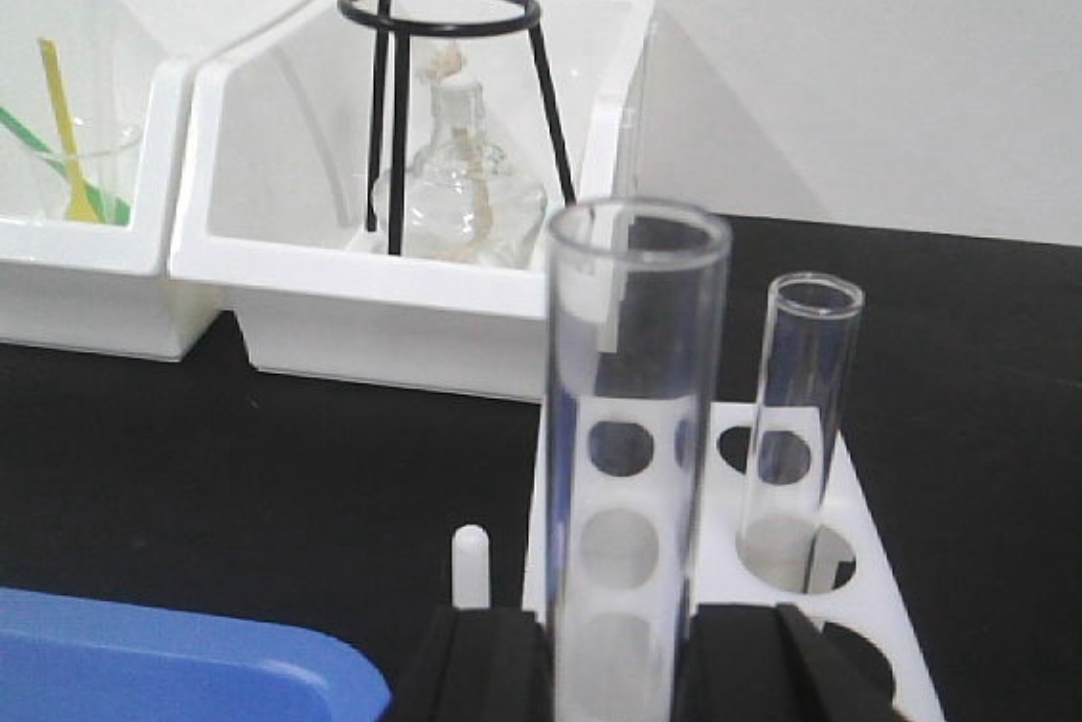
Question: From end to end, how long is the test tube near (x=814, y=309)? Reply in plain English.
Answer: Around 0.057 metres long.

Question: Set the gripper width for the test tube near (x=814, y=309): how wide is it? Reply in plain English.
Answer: 0.015 metres, roughly.

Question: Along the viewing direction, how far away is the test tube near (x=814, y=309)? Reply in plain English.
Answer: The test tube near (x=814, y=309) sits about 0.160 metres away.

